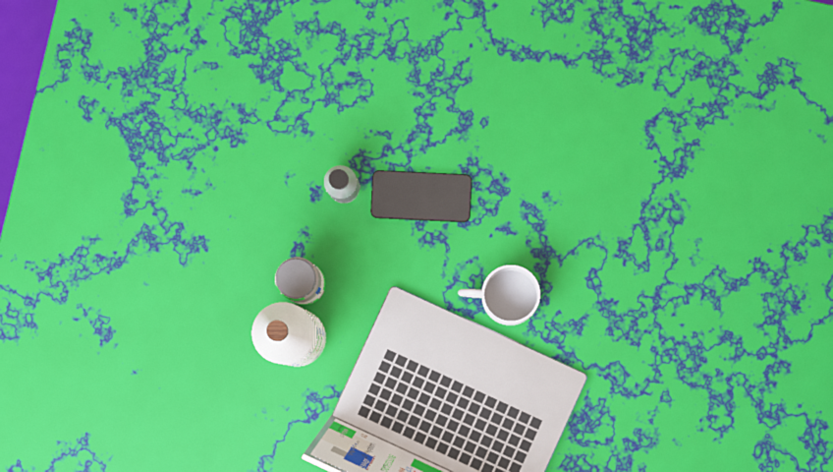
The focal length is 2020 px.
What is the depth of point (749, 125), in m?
3.138
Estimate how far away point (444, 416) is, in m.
3.104
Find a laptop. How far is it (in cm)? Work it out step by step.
Pixel: (445, 398)
Edge pixels: (351, 373), (548, 464)
Size in pixels = √((548 − 351)² + (464 − 373)²) = 217 px
Actual size ≈ 33.4 cm
Depth = focal length × actual size ÷ size in pixels = 2020 × 33.4 ÷ 217 = 310.9 cm
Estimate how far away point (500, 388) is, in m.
3.106
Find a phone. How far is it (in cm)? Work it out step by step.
Pixel: (420, 196)
Edge pixels: (371, 193), (471, 198)
Size in pixels = √((471 − 371)² + (198 − 193)²) = 100 px
Actual size ≈ 15.6 cm
Depth = focal length × actual size ÷ size in pixels = 2020 × 15.6 ÷ 100 = 315.1 cm
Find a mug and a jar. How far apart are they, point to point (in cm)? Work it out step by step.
Mug: at (508, 295), depth ≈ 312.5 cm
Jar: at (300, 280), depth ≈ 298.9 cm
Gap in the image plane ≈ 31.6 cm
Depth gap = 312.5 − 298.9 = 13.6 cm
Total distance = √(gap in the image plane² + depth gap²) = √(31.6² + 13.6²) = 34.4 cm
